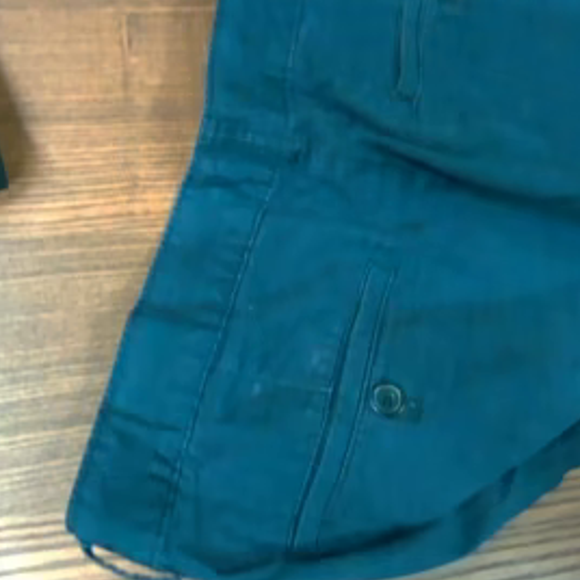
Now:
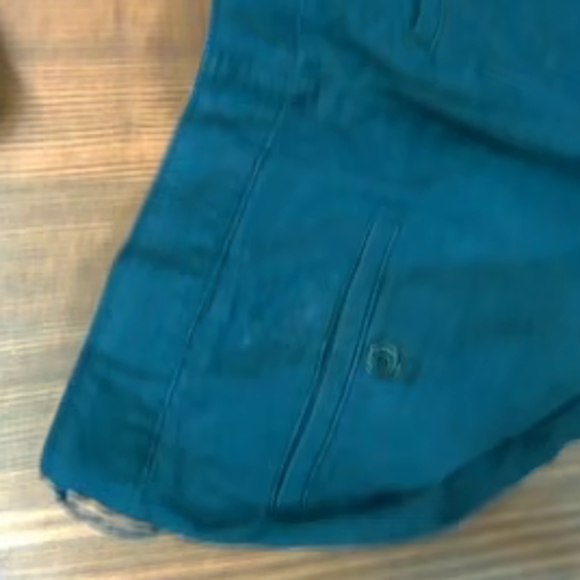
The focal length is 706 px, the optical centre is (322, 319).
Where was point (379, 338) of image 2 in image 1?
[382, 379]
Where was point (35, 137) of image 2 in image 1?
[47, 196]
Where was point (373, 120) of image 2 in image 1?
[366, 173]
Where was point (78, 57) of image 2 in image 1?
[88, 120]
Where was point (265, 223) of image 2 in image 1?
[264, 273]
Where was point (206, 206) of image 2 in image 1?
[208, 257]
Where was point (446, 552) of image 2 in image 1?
out of view
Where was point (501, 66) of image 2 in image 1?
[486, 121]
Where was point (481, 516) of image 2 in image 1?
[478, 554]
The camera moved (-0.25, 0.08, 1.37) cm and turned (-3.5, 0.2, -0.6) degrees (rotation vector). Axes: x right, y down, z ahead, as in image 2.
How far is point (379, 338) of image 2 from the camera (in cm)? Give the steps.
Same point in image 1: (382, 379)
Lens distortion: small
Without the rotation = (382, 379) rotated by (3.5, -0.2, 0.6) degrees = (379, 336)
Parallax in y = 336 - 338 = -2 px, too small to triangulate
Depth by eye ≈ 32.2 cm
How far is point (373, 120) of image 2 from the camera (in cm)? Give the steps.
Same point in image 1: (366, 173)
Lens distortion: small
Without the rotation = (366, 173) rotated by (3.5, -0.2, 0.6) degrees = (366, 128)
Parallax in y = 128 - 120 = 8 px, too small to triangulate
Depth by eye ≈ 32.2 cm
